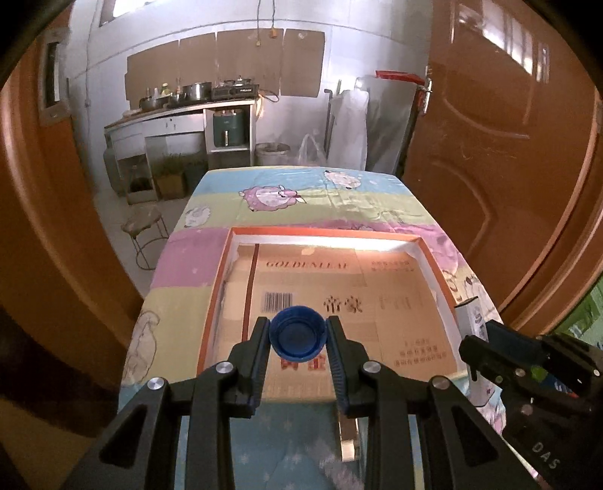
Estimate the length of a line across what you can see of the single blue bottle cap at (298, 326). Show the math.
Physical size ≈ 3.1 cm
Edges: (298, 305), (298, 363)
Size in pixels = 363 − 305 = 58 px
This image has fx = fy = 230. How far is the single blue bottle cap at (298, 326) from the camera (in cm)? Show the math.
Distance from the camera = focal length × physical size ÷ size in pixels = 230 × 3.1 ÷ 58 = 12.3 cm
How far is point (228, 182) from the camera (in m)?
0.500
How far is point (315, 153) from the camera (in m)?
1.230
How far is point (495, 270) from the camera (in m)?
0.498
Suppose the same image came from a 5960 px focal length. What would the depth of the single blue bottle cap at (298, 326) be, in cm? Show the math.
Distance from the camera = focal length × physical size ÷ size in pixels = 5960 × 3.1 ÷ 58 = 318.6 cm
